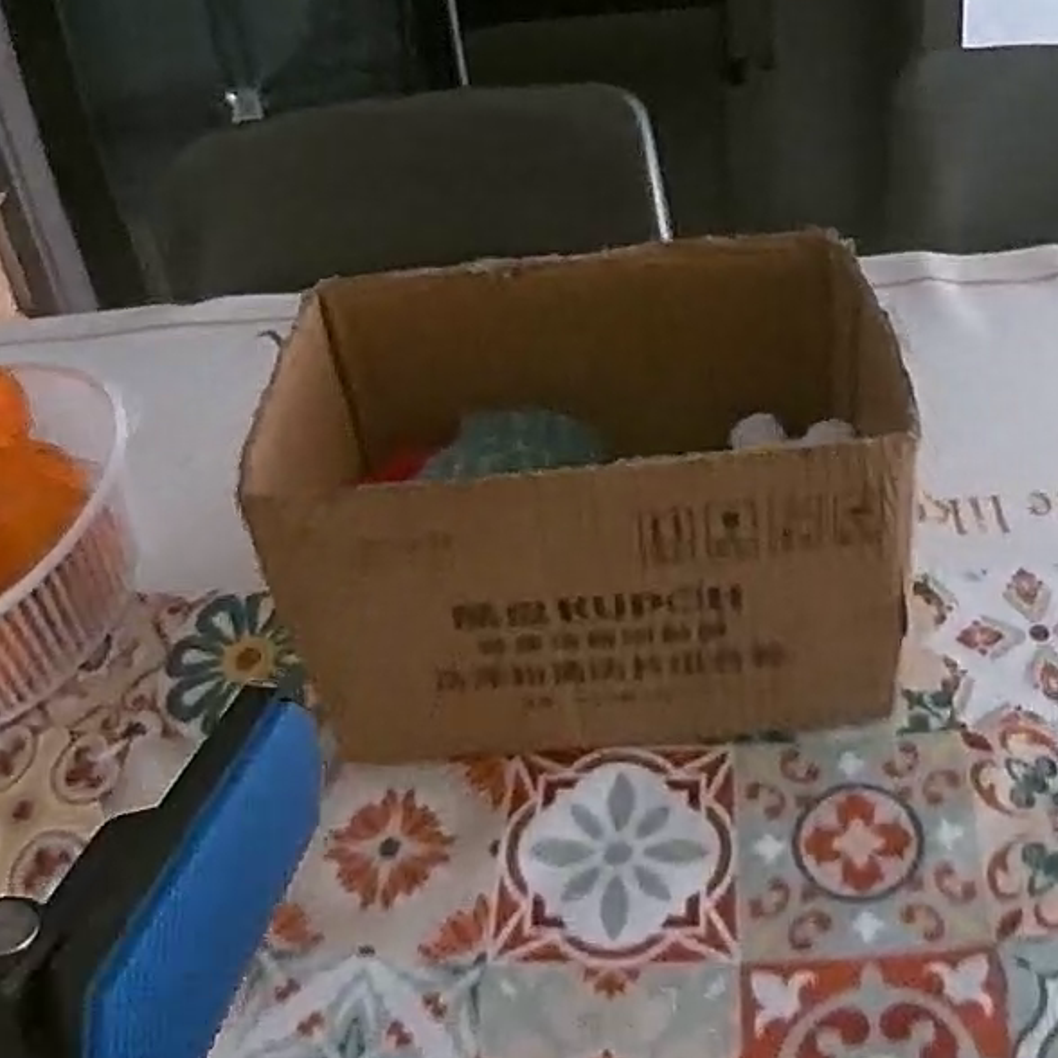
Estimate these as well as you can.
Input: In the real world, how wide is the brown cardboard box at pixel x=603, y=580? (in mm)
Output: 228
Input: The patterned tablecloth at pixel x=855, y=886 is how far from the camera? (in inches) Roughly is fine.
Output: 15
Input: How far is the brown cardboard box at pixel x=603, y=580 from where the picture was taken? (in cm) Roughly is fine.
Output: 38
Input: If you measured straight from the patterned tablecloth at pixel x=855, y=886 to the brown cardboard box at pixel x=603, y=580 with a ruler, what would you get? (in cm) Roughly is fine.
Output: 15
